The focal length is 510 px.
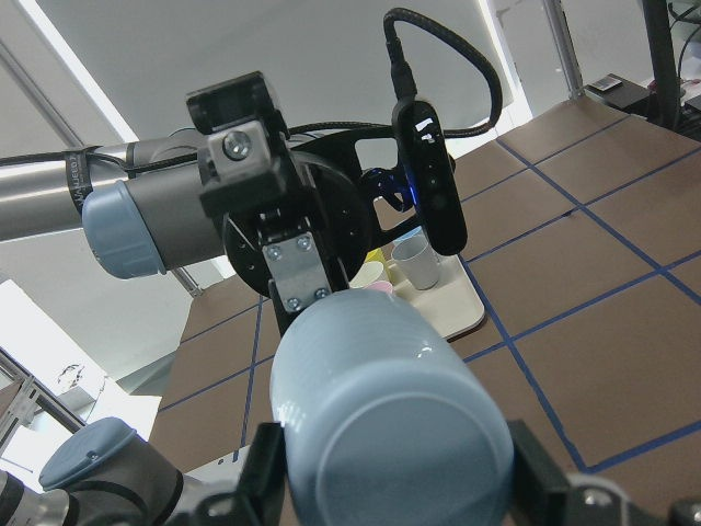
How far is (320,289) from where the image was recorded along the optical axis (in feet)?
0.676

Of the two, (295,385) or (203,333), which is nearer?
(295,385)

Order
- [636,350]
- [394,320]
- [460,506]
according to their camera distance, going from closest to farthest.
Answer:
[460,506]
[394,320]
[636,350]

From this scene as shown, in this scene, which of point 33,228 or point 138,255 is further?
point 33,228

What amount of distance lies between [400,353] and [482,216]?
99.4 centimetres

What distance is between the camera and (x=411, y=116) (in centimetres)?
25.1

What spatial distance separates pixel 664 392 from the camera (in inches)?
23.37

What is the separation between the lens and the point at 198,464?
0.898m

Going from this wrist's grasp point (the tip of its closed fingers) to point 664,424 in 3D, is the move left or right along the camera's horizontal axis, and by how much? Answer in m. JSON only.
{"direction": "right", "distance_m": 0.334}

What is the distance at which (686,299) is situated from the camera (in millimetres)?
680

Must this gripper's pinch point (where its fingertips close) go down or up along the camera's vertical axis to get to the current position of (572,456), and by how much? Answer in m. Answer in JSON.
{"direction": "down", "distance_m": 0.169}

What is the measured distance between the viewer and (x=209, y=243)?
369mm

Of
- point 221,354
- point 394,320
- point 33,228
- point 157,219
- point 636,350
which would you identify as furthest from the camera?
point 221,354

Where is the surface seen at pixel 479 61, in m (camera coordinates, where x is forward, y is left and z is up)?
(0.294, -0.071, 0.115)

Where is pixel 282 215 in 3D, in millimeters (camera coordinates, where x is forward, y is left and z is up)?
(200, 29, 17)

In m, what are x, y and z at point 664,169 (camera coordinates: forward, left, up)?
(0.920, -0.561, 0.165)

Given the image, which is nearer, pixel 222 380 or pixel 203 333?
pixel 222 380

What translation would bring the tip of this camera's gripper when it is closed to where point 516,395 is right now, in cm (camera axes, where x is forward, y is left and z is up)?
(53.2, -20.7, -12.5)

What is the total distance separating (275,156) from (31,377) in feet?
6.081

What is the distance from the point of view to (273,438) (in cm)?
14.0

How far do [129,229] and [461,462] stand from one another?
0.970ft

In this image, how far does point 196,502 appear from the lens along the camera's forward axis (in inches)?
27.15

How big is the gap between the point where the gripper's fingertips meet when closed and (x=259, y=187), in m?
0.093

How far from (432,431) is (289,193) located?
9.4 centimetres

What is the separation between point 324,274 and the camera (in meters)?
0.205

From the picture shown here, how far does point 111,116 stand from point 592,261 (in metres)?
1.950

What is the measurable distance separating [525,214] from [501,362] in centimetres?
38.7
